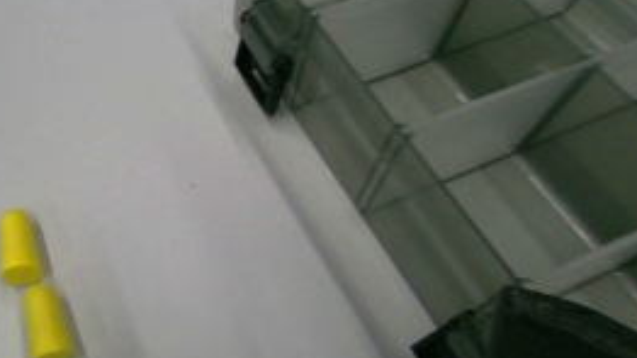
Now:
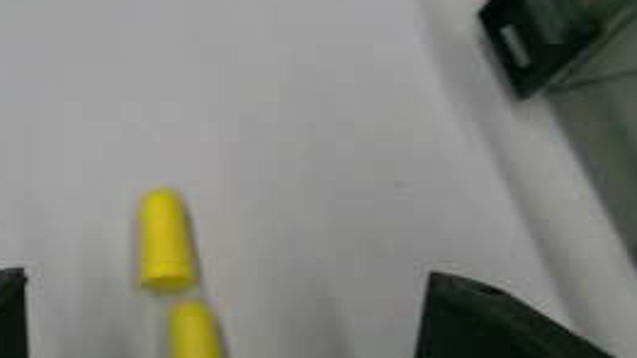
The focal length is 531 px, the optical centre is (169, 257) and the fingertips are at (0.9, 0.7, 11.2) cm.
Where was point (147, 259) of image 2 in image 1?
[4, 258]
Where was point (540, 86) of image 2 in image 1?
[279, 105]
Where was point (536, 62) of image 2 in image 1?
[269, 88]
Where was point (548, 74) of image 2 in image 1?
[277, 95]
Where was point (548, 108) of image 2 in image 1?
[294, 120]
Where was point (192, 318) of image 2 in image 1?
[39, 296]
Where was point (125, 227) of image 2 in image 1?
out of view
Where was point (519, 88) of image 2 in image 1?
[266, 108]
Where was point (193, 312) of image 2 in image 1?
[41, 293]
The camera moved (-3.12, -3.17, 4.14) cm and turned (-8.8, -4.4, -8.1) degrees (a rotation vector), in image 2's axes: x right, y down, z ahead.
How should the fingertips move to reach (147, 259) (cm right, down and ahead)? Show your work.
Match in image 1: (4, 258)
Lens distortion: small
With the camera's turn undone = (4, 258) rotated by (8.8, 4.4, 8.1) degrees = (53, 156)
Shift in y = 156 - 259 = -103 px
Pixels from centre = 156 - 257 = -101 px
Depth = (focal length × move down - pixels from centre × move ahead) / shift = (531 × (-3.17) - (-101) × 4.14) / (-103) = (-1683.27 - (-418.14)) / (-103) = -1265.13 / (-103) = 12.3 cm
Right of the camera = (x - centre x) × depth / focal length = (147 - 169) × 12.3 / 531 = -0.5 cm
Down from the camera = (y - centre y) × depth / focal length = (259 - 257) × 12.3 / 531 = 0.0 cm
Offset = (right, down, depth) - fingertips = (-0.5, 0.0, 12.3) - (0.9, 0.7, 11.2) = (-1.4, -0.7, 1.1) cm
Is that point where the fingertips would close? maybe
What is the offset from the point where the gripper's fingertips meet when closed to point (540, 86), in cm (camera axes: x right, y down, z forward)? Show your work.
Match in image 1: (279, 105)
Lens distortion: small
With the camera's turn undone = (279, 105) rotated by (8.8, 4.4, 8.1) degrees = (358, 30)
Shift in x = 358 - 540 = -182 px
Pixels from centre = 358 - 169 = 189 px
Depth = (focal length × move right - pixels from centre × move ahead) / shift = (531 × (-3.12) - 189 × 4.14) / (-182) = (-1656.72 - 782.46) / (-182) = -2439.18 / (-182) = 13.4 cm
Right of the camera ≈ 9.5 cm
Down from the camera ≈ -4.4 cm
Offset = (right, down, depth) - fingertips = (9.5, -4.4, 13.4) - (0.9, 0.7, 11.2) = (8.6, -5.1, 2.2) cm
Is that point where the fingertips would close? no
